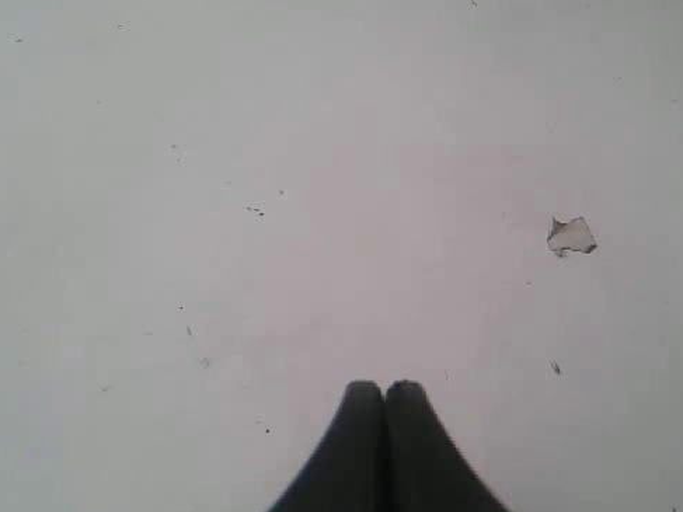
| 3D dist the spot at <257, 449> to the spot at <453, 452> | 16.4 cm |
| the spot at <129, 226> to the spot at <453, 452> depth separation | 22.7 cm |
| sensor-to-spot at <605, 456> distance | 23.1 cm |
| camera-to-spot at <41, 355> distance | 27.3 cm |
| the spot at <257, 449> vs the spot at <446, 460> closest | the spot at <446, 460> |
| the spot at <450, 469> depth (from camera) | 8.7 cm |
